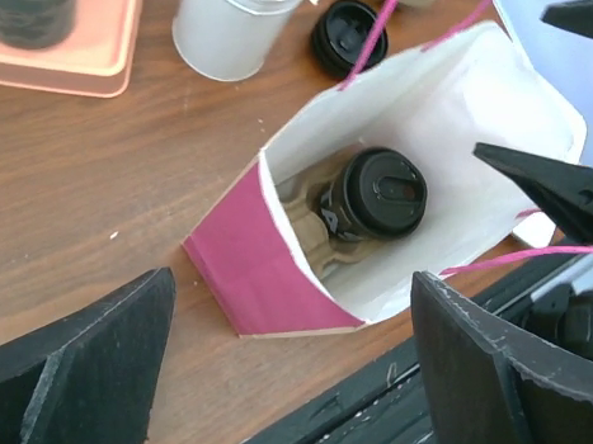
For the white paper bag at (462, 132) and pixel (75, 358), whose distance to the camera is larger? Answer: The white paper bag at (462, 132).
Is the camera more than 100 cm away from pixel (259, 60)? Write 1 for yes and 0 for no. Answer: 0
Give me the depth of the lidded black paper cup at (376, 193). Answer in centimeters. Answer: The lidded black paper cup at (376, 193) sits about 44.0 cm away.
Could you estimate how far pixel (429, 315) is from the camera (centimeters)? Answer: About 12.7 cm.
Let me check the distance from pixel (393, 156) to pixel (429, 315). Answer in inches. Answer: It's about 13.5 in.
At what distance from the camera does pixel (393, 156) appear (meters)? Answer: That's 0.454 m.
